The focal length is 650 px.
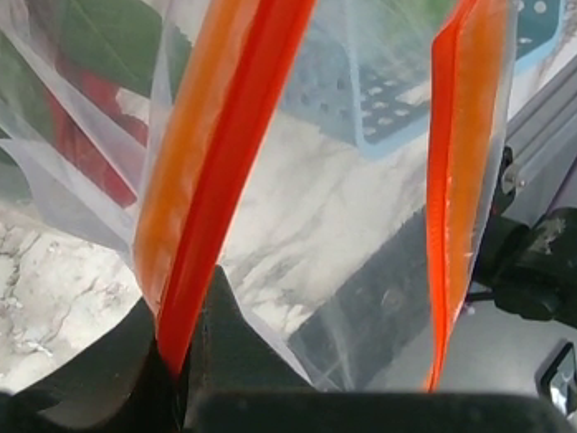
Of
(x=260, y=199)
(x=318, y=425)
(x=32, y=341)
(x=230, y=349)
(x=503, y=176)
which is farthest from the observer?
(x=503, y=176)

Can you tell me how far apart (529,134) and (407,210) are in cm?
18.8

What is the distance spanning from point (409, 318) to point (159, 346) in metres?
0.543

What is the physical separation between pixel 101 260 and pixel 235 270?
0.347 ft

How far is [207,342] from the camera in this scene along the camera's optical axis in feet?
0.312

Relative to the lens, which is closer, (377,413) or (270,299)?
(377,413)

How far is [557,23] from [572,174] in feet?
1.143

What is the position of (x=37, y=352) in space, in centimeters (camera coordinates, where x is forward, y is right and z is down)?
(34.8, -13.9, 7.6)

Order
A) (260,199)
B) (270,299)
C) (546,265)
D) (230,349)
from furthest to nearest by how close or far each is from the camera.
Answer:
(546,265) → (270,299) → (260,199) → (230,349)

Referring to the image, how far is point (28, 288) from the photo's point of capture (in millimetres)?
331

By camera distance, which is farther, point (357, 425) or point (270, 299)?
point (270, 299)

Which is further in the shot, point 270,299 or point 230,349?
point 270,299

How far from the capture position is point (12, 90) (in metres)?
0.257

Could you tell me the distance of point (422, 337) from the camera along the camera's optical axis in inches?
25.40

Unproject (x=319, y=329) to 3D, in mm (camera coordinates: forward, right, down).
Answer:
(526, 24, 90)

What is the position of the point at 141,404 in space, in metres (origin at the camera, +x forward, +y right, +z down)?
(0.071, -0.016, 0.021)

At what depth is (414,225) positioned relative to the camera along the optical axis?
1.870 ft

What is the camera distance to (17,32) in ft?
0.861

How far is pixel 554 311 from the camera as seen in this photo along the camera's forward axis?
508 mm

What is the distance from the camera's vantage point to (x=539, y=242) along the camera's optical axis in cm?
53.1

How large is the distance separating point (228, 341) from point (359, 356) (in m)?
0.495

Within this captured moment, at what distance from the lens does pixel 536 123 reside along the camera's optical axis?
664mm

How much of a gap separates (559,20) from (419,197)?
0.180 metres
